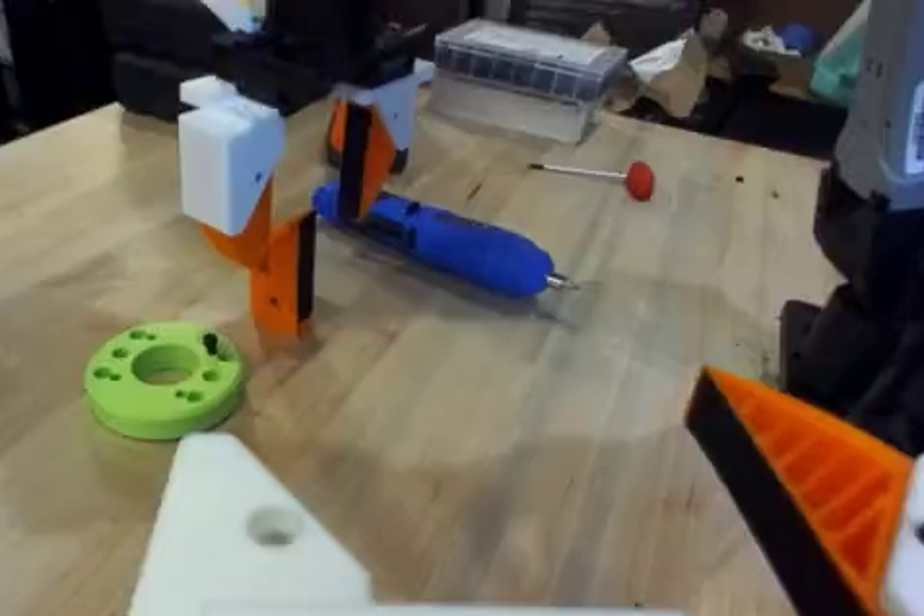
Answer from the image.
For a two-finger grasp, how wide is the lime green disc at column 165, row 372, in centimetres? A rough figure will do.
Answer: 9
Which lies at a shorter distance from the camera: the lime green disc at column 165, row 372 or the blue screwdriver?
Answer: lime green disc
